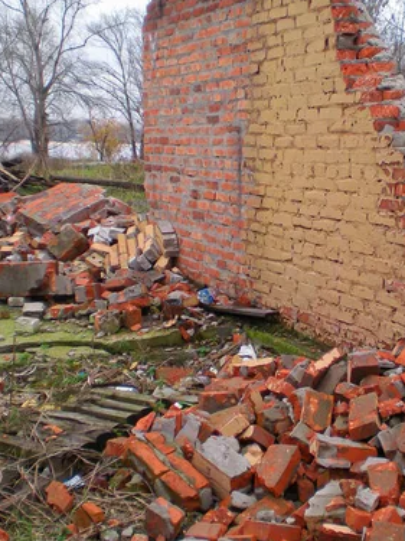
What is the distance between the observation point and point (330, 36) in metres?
4.35

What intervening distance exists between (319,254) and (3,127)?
1998cm

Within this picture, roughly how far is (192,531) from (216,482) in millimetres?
380

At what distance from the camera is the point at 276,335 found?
5.22m

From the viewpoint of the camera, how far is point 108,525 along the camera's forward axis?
3003mm

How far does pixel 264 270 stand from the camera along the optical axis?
17.7 feet

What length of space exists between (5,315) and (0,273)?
59 centimetres

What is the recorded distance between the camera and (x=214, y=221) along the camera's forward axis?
19.7ft

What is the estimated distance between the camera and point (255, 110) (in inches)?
207

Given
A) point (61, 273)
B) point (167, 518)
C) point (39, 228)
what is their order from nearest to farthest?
point (167, 518) → point (61, 273) → point (39, 228)

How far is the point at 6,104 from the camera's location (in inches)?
918

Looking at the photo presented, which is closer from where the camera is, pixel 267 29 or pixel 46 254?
pixel 267 29

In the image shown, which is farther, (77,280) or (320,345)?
(77,280)

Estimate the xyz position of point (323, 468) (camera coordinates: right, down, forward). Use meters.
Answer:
(0.57, 0.94, 3.01)

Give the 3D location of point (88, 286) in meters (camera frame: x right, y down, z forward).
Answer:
(-1.11, 0.15, 6.33)

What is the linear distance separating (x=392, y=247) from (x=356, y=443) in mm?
1517

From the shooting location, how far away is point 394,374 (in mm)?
3323

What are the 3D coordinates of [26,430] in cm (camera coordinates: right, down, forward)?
(-106, 96, 393)

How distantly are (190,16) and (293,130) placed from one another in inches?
75.6

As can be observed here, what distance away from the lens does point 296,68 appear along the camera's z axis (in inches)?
186

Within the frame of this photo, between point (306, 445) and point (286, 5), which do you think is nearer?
point (306, 445)

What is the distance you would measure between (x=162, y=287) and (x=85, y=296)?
75 cm

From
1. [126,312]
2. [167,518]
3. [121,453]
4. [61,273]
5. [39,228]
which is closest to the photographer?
[167,518]
